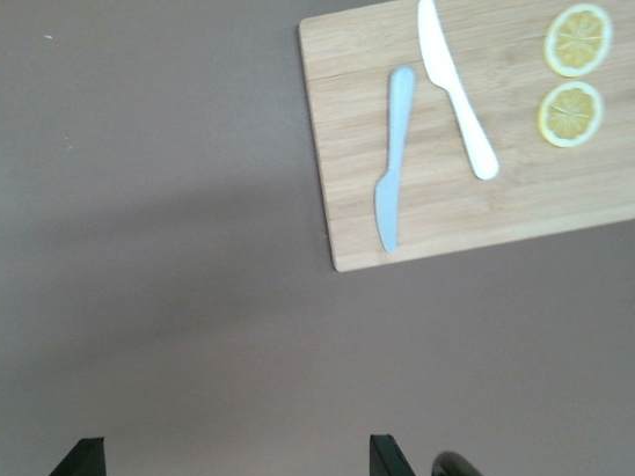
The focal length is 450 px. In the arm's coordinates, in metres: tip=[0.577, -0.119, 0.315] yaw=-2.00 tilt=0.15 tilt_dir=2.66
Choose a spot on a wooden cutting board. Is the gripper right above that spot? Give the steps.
Wooden cutting board: pixel (548, 190)
Spot straight below the gripper: (255, 257)
Error right in the image ≈ 0.293 m
Error up in the image ≈ 0.068 m
Image right, in the arm's axes = (cos(yaw), sin(yaw)) = (cos(-2.00), sin(-2.00)) = (-0.416, -0.909)
Image up, in the arm's axes = (-sin(yaw), cos(yaw)) = (0.909, -0.416)
Move = error right × image right + error up × image up = 0.293 × (-0.416, -0.909) + 0.068 × (0.909, -0.416) = (-0.060, -0.295) m
Target = tip + move = (0.577, -0.119) + (-0.060, -0.295) = (0.517, -0.414) m
Length of the move = √((-0.060)² + (-0.295)²) = 0.301 m
Lined up (within 0.02 m)? 0.301 ≥ 0.02, so no
